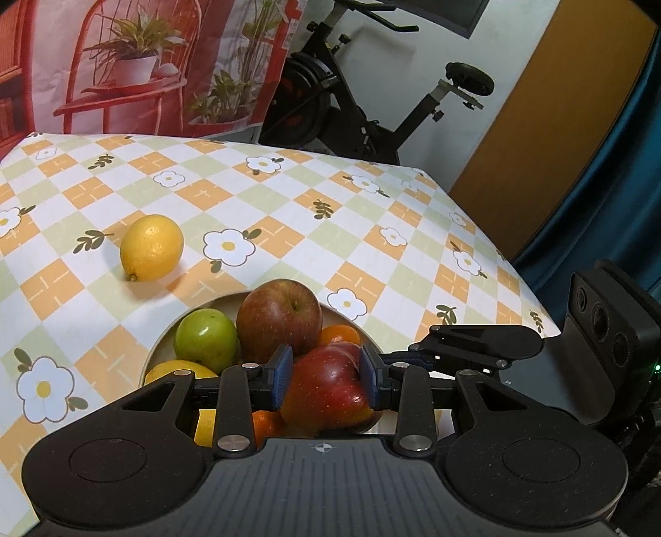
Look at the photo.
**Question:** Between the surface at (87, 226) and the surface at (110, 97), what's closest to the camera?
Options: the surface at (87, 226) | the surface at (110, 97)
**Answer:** the surface at (87, 226)

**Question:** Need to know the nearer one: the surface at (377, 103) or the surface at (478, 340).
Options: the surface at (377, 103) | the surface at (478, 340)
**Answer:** the surface at (478, 340)

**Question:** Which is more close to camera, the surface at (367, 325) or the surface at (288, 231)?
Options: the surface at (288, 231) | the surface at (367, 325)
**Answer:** the surface at (367, 325)

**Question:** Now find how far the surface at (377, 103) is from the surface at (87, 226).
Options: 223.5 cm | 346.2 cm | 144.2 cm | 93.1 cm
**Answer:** 144.2 cm

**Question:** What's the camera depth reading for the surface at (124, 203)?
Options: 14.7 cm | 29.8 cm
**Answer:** 29.8 cm

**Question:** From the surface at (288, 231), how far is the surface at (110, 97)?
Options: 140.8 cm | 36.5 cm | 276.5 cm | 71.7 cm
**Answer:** 71.7 cm

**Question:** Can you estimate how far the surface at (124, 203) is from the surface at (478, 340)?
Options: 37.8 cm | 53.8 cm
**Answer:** 37.8 cm

